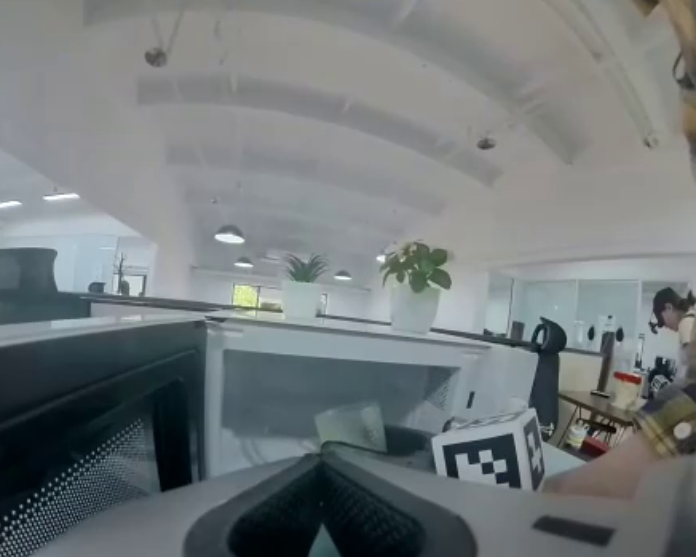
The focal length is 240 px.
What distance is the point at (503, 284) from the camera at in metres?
4.51 m

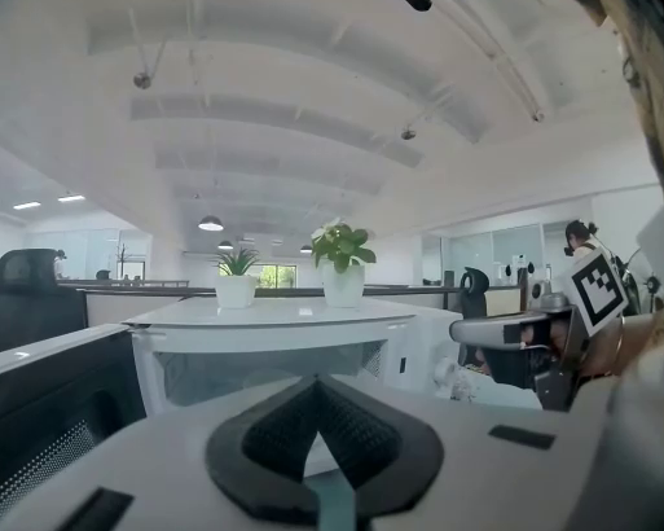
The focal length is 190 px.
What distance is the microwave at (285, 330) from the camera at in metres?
0.19 m

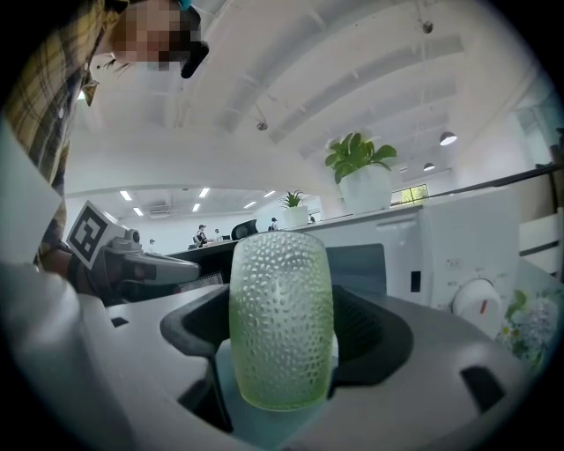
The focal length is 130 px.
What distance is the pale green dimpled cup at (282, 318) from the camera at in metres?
0.06 m

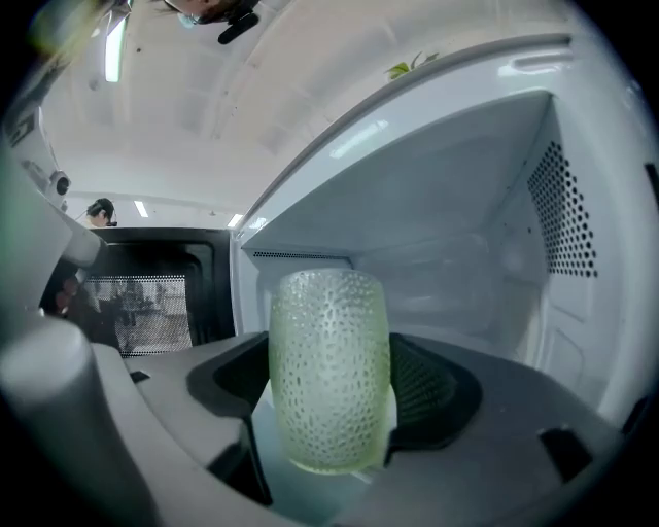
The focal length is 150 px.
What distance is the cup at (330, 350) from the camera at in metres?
0.06 m

